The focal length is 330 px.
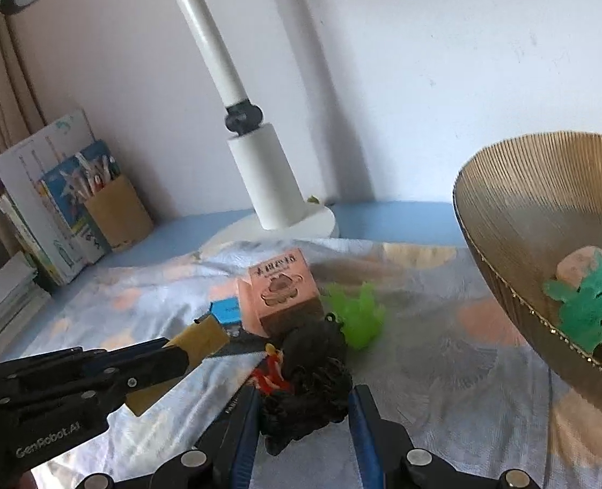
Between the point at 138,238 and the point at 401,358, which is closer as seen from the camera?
the point at 401,358

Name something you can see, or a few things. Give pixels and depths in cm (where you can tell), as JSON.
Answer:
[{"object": "black frilly toy", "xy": [306, 404], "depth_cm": 11.4}, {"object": "green toy", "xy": [359, 314], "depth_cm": 19.0}, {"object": "gold lighter", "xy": [205, 339]}, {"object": "amber ribbed bowl", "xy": [538, 188], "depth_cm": 21.7}]

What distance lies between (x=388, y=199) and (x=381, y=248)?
0.123m

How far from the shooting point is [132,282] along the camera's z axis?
383 millimetres

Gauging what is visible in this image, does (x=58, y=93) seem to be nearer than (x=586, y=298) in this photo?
No

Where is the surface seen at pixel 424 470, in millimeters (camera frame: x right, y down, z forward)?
(30, 52, 62)

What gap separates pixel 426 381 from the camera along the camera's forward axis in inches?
5.99

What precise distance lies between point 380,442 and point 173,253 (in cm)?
41.7

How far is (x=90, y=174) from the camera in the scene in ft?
1.665

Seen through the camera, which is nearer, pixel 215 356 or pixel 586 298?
pixel 586 298

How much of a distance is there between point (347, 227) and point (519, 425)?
247 mm

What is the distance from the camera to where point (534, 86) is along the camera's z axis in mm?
210

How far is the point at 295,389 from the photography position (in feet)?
0.401

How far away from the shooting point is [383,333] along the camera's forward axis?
19.1 cm

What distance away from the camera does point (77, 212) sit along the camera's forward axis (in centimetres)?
53.7

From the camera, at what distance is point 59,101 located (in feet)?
1.892

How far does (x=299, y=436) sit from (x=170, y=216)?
1.841 ft

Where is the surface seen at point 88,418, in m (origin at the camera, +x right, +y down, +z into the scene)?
(-0.086, 0.064, 0.099)
